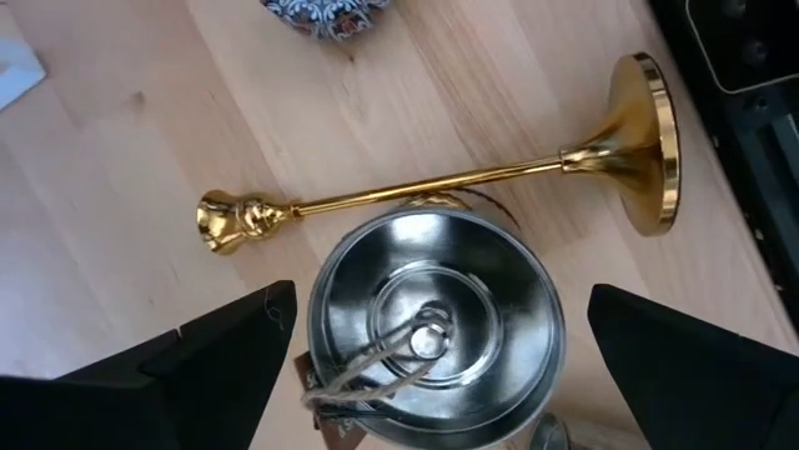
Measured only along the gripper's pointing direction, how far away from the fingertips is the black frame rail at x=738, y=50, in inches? 2.5 inches
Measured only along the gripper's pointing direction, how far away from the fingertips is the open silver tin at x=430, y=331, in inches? 0.3 inches
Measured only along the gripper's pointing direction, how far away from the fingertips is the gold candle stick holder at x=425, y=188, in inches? 3.8 inches
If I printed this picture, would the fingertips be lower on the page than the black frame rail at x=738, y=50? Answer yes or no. yes
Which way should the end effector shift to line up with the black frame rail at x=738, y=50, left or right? right
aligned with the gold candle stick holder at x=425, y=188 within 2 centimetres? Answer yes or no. yes
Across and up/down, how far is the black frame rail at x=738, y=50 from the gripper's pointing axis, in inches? 4.4 inches right, 2.6 inches up
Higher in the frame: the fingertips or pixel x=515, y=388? the fingertips
